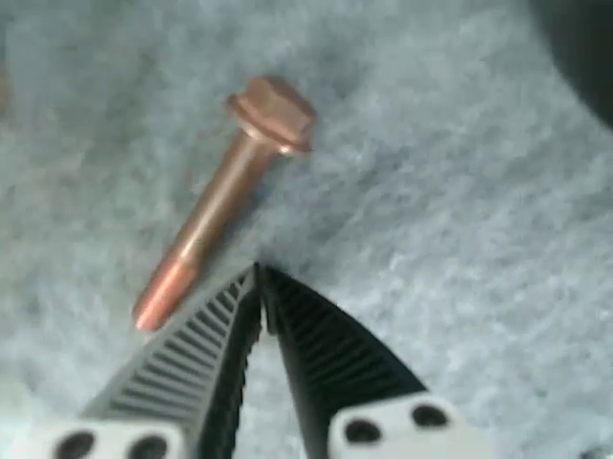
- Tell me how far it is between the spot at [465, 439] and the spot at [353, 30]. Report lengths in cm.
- Roughly 9.2cm in a straight line.
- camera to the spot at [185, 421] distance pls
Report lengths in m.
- 0.078m.
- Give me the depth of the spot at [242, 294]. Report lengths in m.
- It's roughly 0.110m from the lens.
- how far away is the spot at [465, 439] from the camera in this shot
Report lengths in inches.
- Maybe 2.7in.
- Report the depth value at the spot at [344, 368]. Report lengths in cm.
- Somewhere near 8.8cm.
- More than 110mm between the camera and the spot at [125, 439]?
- no
